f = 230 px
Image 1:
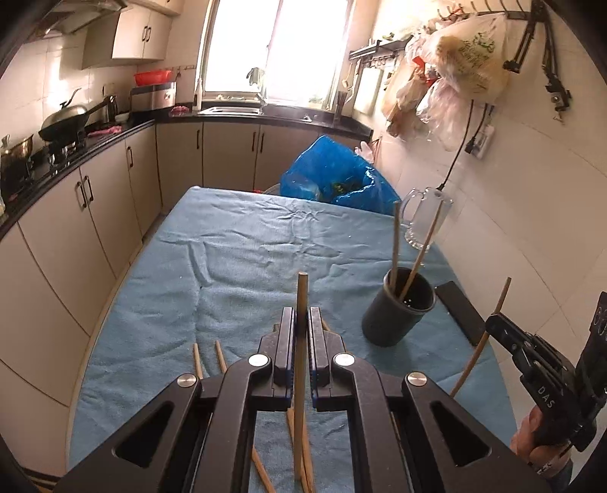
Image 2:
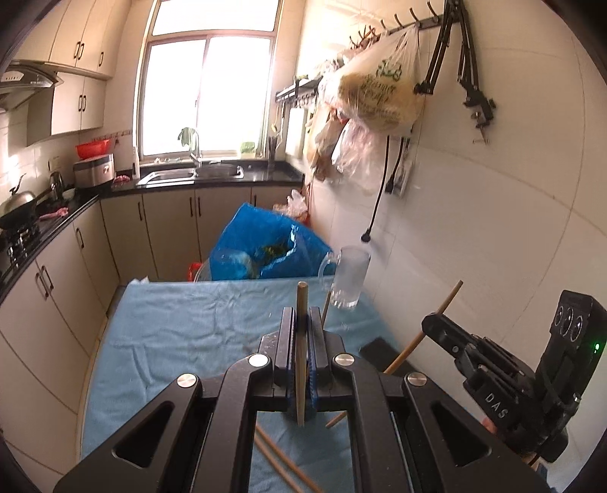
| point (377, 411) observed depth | 0.05 m |
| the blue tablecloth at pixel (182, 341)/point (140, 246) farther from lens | point (140, 246) |
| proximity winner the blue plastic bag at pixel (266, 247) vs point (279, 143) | the blue plastic bag at pixel (266, 247) |
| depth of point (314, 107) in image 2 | 1.16 m |
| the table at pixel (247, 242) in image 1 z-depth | 0.45 m |
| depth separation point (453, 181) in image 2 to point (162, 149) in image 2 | 1.19 m |
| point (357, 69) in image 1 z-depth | 1.30 m |
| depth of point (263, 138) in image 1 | 1.33 m |
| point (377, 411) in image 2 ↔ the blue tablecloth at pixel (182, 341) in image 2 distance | 0.50 m |
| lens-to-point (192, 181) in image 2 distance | 1.32 m |
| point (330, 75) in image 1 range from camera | 1.54 m |
